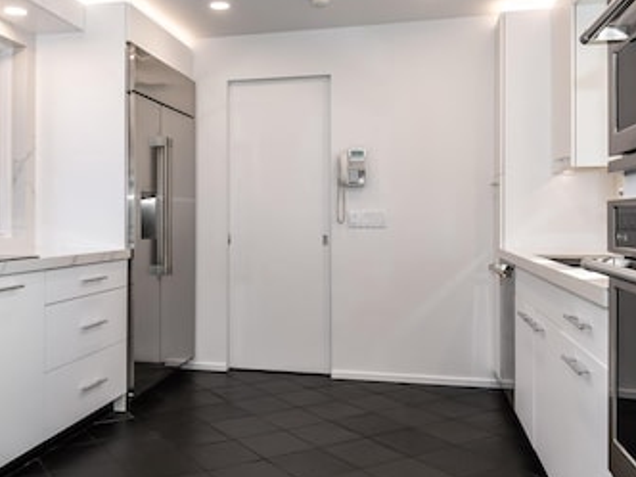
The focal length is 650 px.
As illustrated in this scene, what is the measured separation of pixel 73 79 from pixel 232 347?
221cm

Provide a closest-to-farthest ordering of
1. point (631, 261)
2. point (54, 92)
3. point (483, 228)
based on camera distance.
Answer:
point (631, 261), point (54, 92), point (483, 228)

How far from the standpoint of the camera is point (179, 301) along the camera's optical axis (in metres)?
4.41

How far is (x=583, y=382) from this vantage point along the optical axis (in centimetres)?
210

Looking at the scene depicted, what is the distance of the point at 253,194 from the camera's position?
15.6 feet

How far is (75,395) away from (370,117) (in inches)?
105

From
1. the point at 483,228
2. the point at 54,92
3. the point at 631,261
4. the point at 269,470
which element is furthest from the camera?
the point at 483,228

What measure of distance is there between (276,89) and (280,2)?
32.2 inches

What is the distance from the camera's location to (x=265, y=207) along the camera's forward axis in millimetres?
4736

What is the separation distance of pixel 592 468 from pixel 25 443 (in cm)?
213

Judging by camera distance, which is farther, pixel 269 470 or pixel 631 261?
pixel 269 470

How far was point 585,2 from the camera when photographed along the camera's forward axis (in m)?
3.33

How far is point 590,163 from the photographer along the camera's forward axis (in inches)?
132

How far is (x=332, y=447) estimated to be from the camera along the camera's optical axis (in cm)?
320

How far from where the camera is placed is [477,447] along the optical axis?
3282mm

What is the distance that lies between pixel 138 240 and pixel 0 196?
0.84 meters

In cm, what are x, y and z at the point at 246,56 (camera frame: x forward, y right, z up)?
(470, -54, 133)

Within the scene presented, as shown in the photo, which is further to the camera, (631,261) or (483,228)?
(483,228)

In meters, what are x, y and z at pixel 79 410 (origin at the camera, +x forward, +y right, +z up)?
(3.11, -1.18, -0.85)

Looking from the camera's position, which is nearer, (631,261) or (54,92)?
(631,261)

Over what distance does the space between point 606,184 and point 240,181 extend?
2355 mm

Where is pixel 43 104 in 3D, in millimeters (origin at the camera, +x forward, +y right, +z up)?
(3668, -1628, 793)

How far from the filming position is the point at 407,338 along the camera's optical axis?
4.57 m
